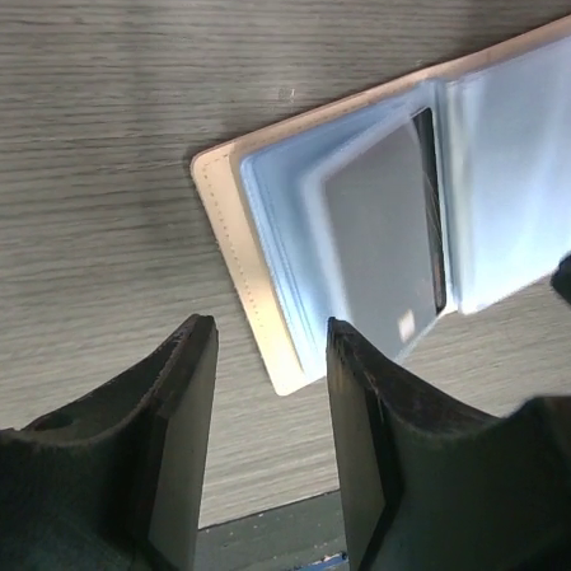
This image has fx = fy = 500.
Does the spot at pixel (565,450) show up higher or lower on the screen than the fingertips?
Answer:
Lower.
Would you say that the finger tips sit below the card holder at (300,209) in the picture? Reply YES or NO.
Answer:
YES.
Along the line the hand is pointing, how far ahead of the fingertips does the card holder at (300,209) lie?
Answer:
3.5 centimeters.
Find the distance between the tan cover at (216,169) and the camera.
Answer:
14.8 centimeters.
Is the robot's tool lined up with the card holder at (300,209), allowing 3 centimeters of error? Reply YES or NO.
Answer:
YES.
